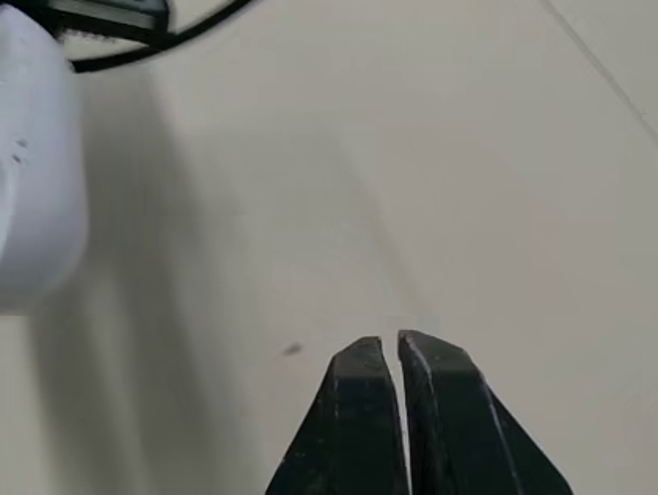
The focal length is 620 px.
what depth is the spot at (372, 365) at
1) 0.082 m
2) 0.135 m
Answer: 1) 0.082 m
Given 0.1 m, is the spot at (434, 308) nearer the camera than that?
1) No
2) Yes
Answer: 1) No
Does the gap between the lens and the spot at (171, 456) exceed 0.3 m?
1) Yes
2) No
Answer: 2) No
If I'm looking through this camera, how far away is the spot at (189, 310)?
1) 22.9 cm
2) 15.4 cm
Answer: 1) 22.9 cm
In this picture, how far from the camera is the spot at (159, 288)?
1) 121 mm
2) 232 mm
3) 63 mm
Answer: 2) 232 mm
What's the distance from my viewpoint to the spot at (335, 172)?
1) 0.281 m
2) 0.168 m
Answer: 1) 0.281 m
